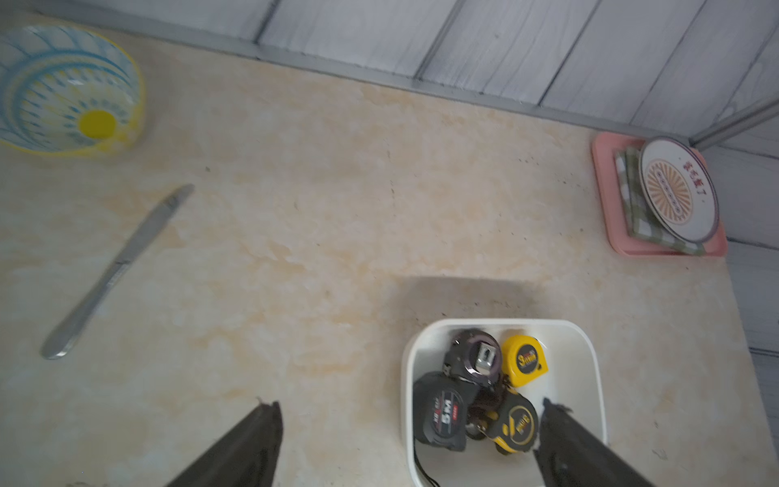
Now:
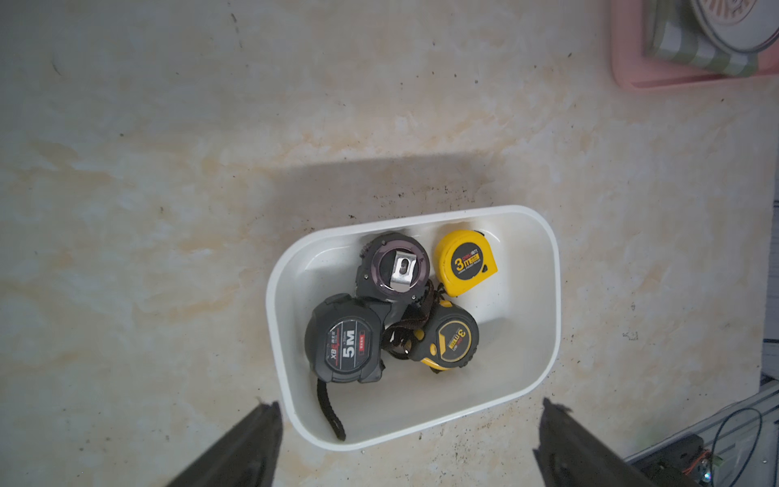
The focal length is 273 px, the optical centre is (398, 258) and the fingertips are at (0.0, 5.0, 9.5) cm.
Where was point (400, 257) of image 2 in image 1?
[484, 347]
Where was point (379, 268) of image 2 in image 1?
[469, 354]
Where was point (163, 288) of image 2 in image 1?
[313, 348]
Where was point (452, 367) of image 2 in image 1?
[519, 450]
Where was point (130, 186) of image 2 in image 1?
[313, 275]
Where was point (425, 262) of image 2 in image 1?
[499, 355]
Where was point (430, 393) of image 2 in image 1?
[500, 473]
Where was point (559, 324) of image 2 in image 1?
[604, 422]
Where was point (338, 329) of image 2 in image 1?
[440, 397]
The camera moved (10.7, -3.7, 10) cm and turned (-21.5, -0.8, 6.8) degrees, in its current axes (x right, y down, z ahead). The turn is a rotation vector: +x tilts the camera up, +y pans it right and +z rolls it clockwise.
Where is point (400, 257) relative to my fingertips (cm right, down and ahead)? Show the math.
Match in image 1: (484, 347)
Lens distortion: small
Without the rotation = (484, 347) rotated by (21.5, 0.8, -6.8) degrees = (488, 231)
Disparity in x = 488 - 400 = 88 px
Pixels from centre = 488 - 398 = 90 px
Depth = (focal length × move right - pixels from centre × move ahead) / disparity = (273 × 10.7 - 90 × 10) / 88 = (2921.1 - 900) / 88 = 2021.1 / 88 = 23.0 cm
Right of the camera = (x - centre x) × depth / focal length = (400 - 398) × 23.0 / 273 = 0.2 cm
Down from the camera = (y - centre y) × depth / focal length = (257 - 258) × 23.0 / 273 = -0.1 cm
Offset = (right, down, depth) - fingertips = (0.2, -0.1, 23.0) - (0.0, 5.0, 9.5) = (0.2, -5.1, 13.5) cm
If I closed now, would that point be between the fingertips? no
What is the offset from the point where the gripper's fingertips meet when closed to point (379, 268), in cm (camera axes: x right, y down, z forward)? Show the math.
Match in image 1: (469, 354)
Lens distortion: small
Without the rotation = (469, 354) rotated by (21.5, 0.8, -6.8) degrees = (474, 240)
Disparity in x = 474 - 379 = 95 px
Pixels from centre = 474 - 398 = 76 px
Depth = (focal length × move right - pixels from centre × move ahead) / disparity = (273 × 10.7 - 76 × 10) / 95 = (2921.1 - 760) / 95 = 2161.1 / 95 = 22.7 cm
Right of the camera = (x - centre x) × depth / focal length = (379 - 398) × 22.7 / 273 = -1.6 cm
Down from the camera = (y - centre y) × depth / focal length = (268 - 258) × 22.7 / 273 = 0.8 cm
Offset = (right, down, depth) - fingertips = (-1.6, 0.8, 22.7) - (0.0, 5.0, 9.5) = (-1.6, -4.2, 13.2) cm
If I closed now, would that point be between the fingertips? no
